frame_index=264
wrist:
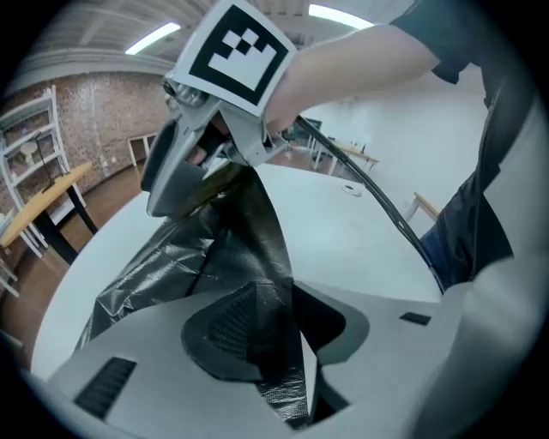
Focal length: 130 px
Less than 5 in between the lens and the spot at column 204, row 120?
Yes
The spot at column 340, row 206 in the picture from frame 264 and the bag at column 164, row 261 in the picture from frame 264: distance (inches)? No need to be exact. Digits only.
13
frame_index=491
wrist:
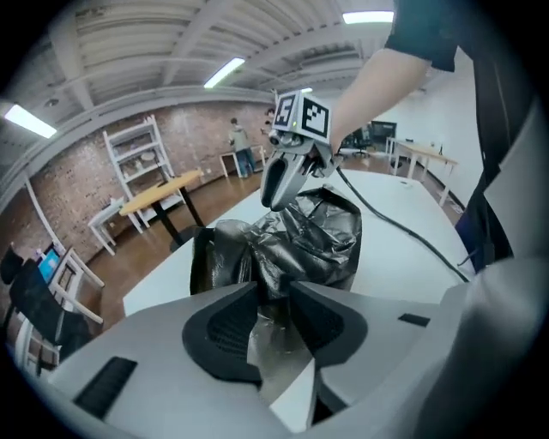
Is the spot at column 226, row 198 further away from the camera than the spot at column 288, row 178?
Yes
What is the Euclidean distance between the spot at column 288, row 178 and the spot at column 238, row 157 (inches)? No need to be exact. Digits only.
143
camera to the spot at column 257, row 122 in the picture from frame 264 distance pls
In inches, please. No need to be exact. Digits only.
4
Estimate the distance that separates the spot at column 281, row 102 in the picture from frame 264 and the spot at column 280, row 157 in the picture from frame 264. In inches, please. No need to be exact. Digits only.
151
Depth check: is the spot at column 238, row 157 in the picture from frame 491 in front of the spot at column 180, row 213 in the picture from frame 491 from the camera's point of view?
No
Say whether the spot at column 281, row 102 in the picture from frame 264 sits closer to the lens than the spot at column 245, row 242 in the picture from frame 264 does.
Yes
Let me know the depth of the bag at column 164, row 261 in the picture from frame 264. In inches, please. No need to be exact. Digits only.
5
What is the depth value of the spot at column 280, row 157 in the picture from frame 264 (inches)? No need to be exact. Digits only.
140
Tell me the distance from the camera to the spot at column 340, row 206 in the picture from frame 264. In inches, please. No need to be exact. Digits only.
10
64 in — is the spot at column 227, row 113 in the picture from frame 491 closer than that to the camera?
No
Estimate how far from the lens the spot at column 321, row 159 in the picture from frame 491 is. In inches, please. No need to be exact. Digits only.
8
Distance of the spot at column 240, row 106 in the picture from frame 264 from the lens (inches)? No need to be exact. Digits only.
3
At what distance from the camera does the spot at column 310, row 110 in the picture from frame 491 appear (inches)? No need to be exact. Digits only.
6
